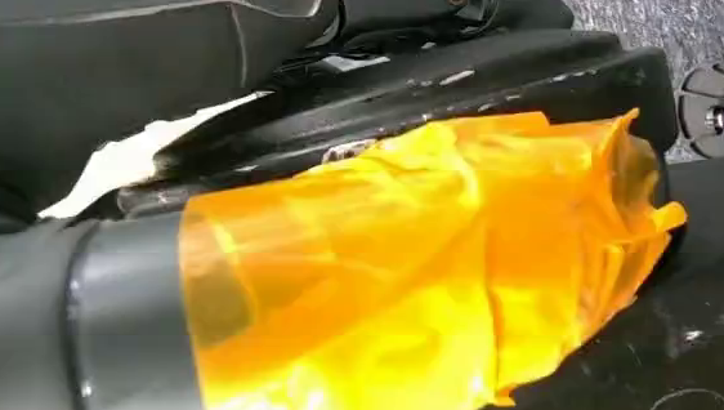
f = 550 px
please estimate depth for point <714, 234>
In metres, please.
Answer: 0.12 metres.
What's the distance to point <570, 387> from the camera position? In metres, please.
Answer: I'd estimate 0.09 metres.
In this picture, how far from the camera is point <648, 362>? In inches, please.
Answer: Maybe 4 inches.
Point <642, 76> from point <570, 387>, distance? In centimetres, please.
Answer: Somewhere around 6 centimetres.
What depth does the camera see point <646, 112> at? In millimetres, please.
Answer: I'd say 103 millimetres.
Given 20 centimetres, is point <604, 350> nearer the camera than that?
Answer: yes
